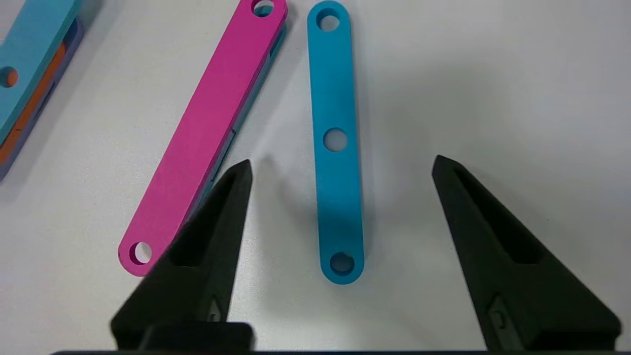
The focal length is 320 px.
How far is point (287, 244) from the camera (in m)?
0.137
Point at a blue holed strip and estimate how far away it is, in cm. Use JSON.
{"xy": [338, 178], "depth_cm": 13.2}
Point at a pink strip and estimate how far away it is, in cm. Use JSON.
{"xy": [244, 47], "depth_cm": 13.2}
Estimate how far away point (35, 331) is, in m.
0.143
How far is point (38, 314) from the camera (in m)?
0.143
